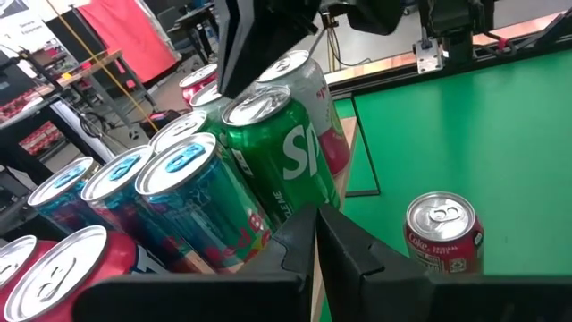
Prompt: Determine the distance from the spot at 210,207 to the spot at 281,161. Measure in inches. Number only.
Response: 2.5

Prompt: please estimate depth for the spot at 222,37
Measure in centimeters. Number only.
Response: 20.4

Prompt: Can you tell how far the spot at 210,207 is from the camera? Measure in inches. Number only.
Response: 6.1

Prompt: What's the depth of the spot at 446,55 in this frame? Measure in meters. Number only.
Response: 0.629

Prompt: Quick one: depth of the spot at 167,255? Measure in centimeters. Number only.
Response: 19.8

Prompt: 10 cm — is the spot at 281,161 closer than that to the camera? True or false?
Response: False.

